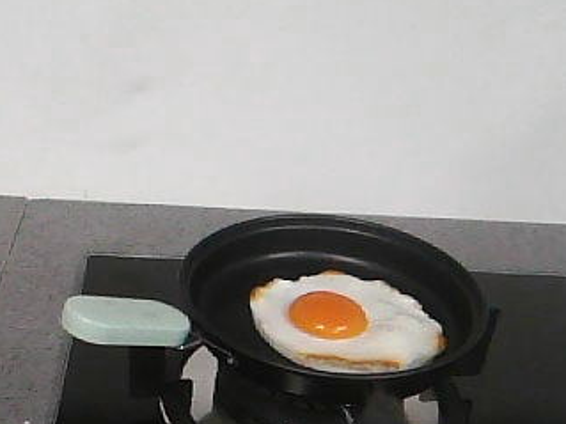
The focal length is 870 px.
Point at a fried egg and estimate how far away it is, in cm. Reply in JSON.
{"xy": [332, 321], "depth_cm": 46.4}
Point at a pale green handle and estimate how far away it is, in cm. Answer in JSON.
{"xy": [109, 321], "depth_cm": 38.9}
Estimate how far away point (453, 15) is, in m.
0.667
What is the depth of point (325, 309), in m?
0.472
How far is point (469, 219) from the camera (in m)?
0.763
